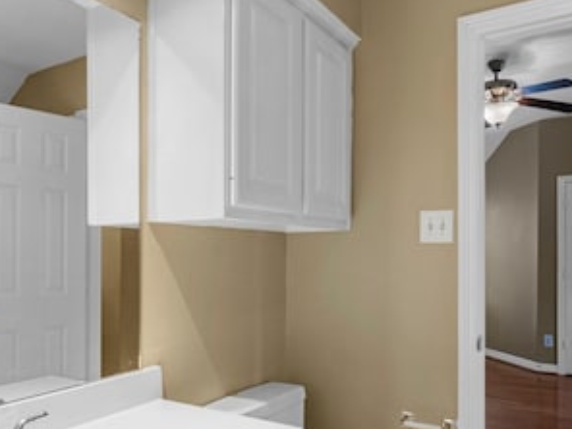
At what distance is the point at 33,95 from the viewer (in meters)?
1.35

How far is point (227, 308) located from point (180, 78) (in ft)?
2.73

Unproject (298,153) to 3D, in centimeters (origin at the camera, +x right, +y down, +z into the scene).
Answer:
(4, -20, 181)

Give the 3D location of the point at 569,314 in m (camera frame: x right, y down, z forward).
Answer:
(2.84, 1.01, 5.24)

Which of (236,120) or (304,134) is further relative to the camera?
(304,134)

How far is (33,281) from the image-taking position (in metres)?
1.31

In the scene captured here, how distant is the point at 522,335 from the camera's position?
5566 mm

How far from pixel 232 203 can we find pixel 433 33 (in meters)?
1.14

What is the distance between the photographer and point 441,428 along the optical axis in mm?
1919

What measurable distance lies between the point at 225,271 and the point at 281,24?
87cm

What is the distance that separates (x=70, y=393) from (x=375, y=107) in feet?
5.10

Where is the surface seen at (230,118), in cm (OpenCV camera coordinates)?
(-16, -26, 151)

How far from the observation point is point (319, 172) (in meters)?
1.94

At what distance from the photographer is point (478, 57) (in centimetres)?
201

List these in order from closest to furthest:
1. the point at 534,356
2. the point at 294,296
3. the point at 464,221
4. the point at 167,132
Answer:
the point at 167,132
the point at 464,221
the point at 294,296
the point at 534,356

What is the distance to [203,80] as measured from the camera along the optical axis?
60.3 inches

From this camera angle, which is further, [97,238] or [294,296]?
[294,296]

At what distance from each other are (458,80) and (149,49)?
1111mm

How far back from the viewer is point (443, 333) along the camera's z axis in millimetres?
1958

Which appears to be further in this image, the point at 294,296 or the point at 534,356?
the point at 534,356

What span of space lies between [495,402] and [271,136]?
360 cm

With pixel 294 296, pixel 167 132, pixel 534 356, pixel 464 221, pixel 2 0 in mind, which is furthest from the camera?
pixel 534 356

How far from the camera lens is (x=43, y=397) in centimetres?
126
